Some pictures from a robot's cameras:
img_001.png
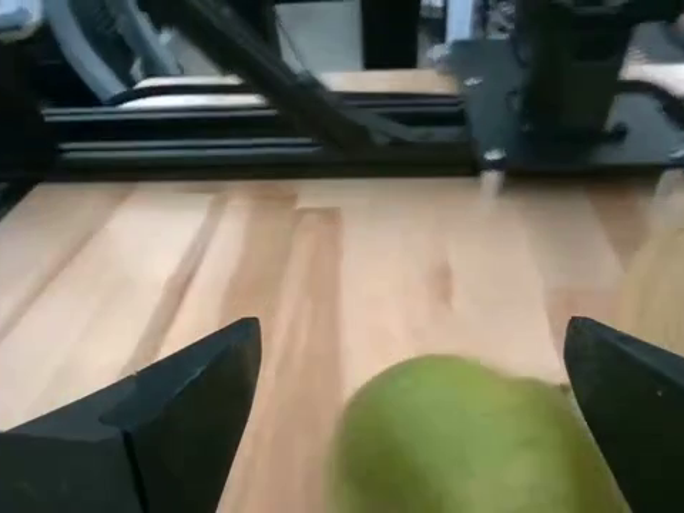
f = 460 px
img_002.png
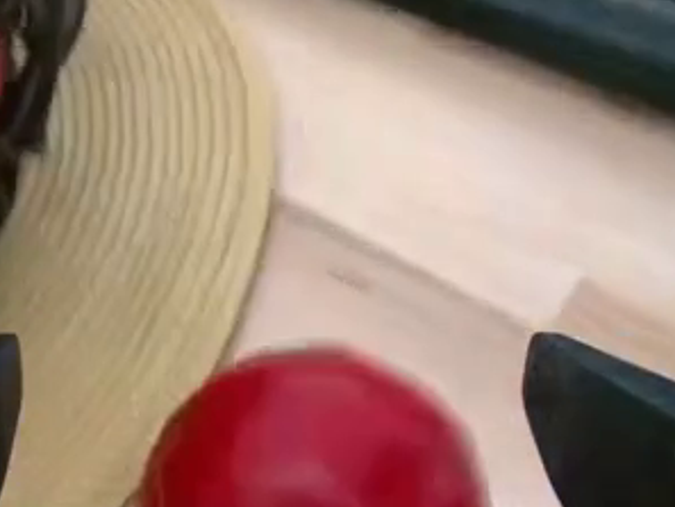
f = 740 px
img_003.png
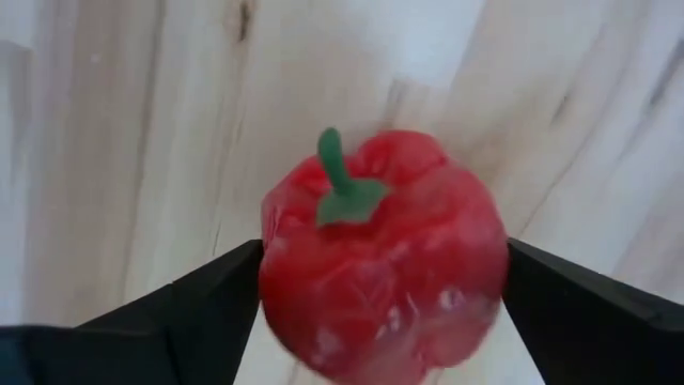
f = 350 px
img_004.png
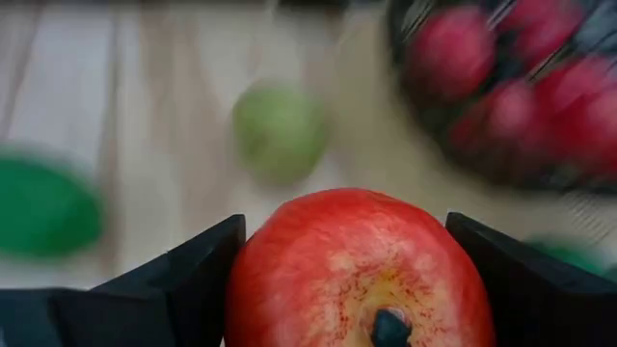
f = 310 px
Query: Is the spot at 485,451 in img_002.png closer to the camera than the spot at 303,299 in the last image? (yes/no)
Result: No
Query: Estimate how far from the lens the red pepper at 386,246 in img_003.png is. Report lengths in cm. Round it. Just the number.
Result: 8
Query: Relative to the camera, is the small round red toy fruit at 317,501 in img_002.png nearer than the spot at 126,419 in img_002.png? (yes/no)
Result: Yes
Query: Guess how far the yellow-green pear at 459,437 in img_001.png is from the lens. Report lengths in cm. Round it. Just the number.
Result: 10
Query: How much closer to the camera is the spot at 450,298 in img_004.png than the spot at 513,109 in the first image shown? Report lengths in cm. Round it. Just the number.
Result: 22
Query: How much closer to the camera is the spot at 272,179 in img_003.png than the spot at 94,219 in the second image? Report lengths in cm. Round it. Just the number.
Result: 9
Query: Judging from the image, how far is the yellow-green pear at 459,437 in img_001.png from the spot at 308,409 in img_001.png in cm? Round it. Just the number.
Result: 9
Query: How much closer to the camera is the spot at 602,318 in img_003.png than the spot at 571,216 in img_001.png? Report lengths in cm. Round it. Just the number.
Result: 18
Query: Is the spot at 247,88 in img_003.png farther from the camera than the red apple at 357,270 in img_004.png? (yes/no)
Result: Yes
